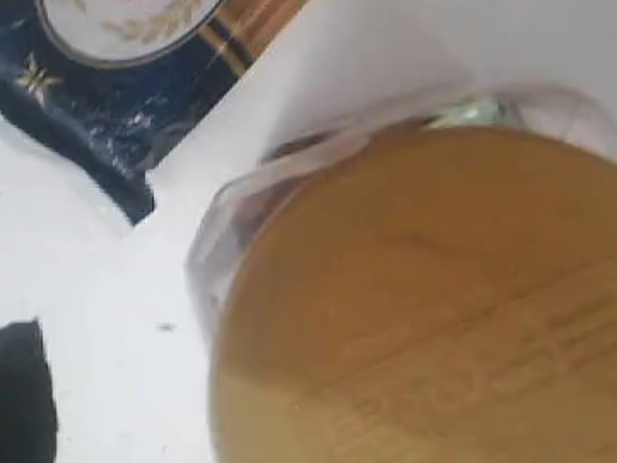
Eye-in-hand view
### Does the camera see pixel x=520, y=200 from a shorter distance than pixel x=132, y=111? Answer yes or no.
yes

### From the camera, how far is pixel x=376, y=340, in inches? Use a full sentence.
Measured from the camera, pixel x=376, y=340 is 5.5 inches away.

### camera to pixel x=337, y=364 distance pls
Give it in inches. Use a full sentence.
The estimated depth of pixel x=337, y=364 from the camera is 5.5 inches.

### From the camera, how far is pixel x=431, y=181, in inches? Use a full sentence.
Pixel x=431, y=181 sits 5.5 inches from the camera.

### How far off is pixel x=325, y=325 from pixel x=520, y=200, in inches? Use a full sentence.
distance from pixel x=520, y=200 to pixel x=325, y=325 is roughly 1.5 inches

